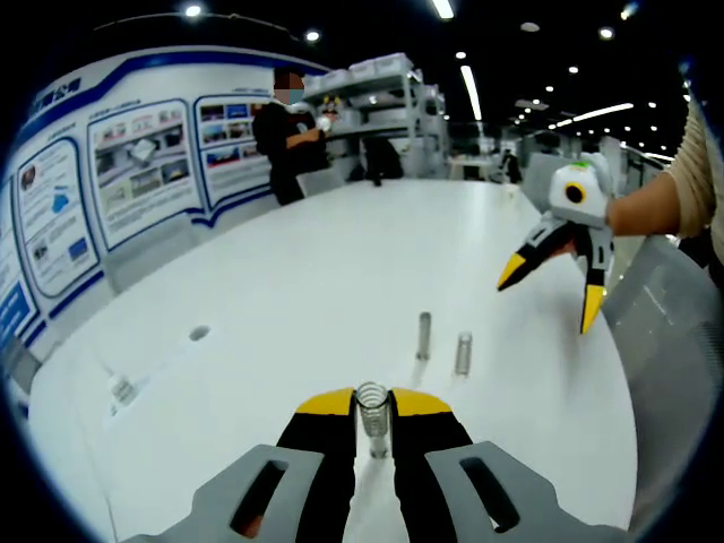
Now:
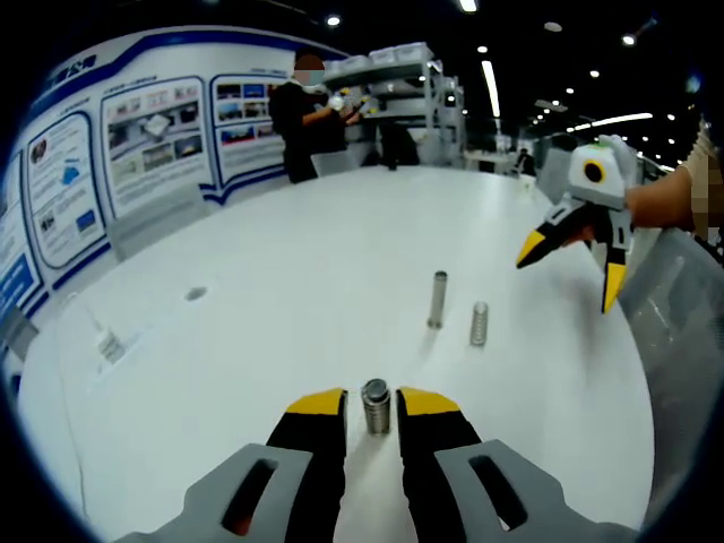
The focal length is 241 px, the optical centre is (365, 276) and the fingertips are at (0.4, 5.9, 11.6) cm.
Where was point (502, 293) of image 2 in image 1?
[485, 316]
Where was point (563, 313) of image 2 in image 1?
[546, 330]
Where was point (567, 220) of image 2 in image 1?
[547, 240]
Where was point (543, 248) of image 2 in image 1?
[524, 270]
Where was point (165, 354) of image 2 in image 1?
[178, 396]
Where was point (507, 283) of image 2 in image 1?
[490, 305]
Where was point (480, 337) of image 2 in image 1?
[465, 366]
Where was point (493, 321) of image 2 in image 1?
[477, 348]
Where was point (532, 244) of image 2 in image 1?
[512, 268]
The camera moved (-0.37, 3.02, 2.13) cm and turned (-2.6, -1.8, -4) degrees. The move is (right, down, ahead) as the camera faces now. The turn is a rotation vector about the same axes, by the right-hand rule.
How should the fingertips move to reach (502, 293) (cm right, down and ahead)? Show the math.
Match in image 1: (485, 316)
Lens distortion: too large to triangulate
Depth: about 26.1 cm
Right of the camera: about 16.8 cm
Down from the camera: about 2.0 cm
From the fingertips = (right, down, depth) - fingertips = (16.8, 2.0, 26.1) - (0.4, 5.9, 11.6) = (16.4, -3.9, 14.5) cm
Would the fingertips close on that exact spot? no
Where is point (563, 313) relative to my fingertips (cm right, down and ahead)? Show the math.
Match in image 1: (546, 330)
Lens distortion: too large to triangulate
Depth: about 21.4 cm
Right of the camera: about 23.8 cm
Down from the camera: about 4.4 cm
From the fingertips = (right, down, depth) - fingertips = (23.8, 4.4, 21.4) - (0.4, 5.9, 11.6) = (23.4, -1.5, 9.8) cm
Would the fingertips close on that exact spot? no
